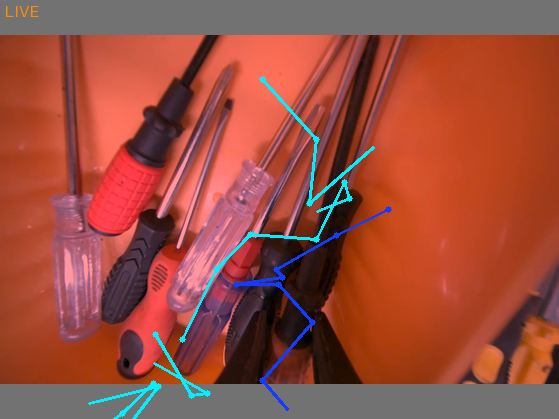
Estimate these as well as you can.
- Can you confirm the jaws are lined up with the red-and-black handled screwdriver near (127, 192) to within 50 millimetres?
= No.
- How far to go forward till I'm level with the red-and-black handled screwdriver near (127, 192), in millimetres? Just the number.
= 22
